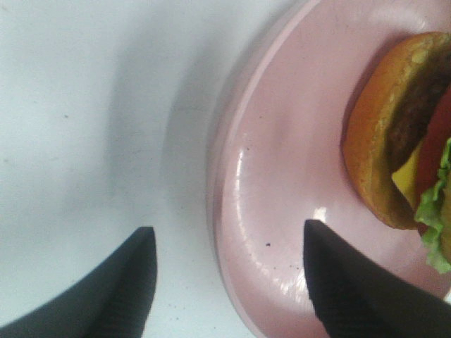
the burger position wrt fingertips (inches; use signs: + is left and down and forward):
-3, -1, 2
the pink plate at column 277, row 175 horizontal side vs hand:
right
